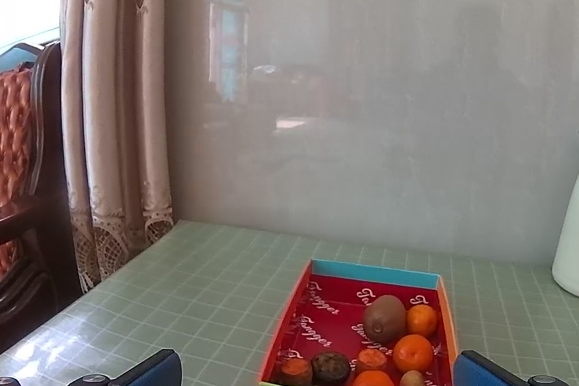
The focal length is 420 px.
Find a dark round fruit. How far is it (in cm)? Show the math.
Position in the image: (329, 365)
Edges: (312, 369), (350, 369)
Size in pixels = 350 − 312 = 38 px
Physical size ≈ 3.5 cm
Distance = focal length × physical size / size in pixels = 420 × 3.5 / 38 = 38.7 cm
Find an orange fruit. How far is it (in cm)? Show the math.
Position in the image: (413, 352)
Edges: (413, 334), (413, 370)
Size in pixels = 370 − 334 = 36 px
Physical size ≈ 3.5 cm
Distance = focal length × physical size / size in pixels = 420 × 3.5 / 36 = 40.8 cm
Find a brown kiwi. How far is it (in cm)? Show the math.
Position in the image: (385, 314)
Edges: (384, 295), (384, 343)
Size in pixels = 343 − 295 = 48 px
Physical size ≈ 5.2 cm
Distance = focal length × physical size / size in pixels = 420 × 5.2 / 48 = 45.5 cm
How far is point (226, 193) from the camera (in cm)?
77.1
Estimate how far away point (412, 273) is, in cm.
49.1
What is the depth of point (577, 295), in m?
0.550
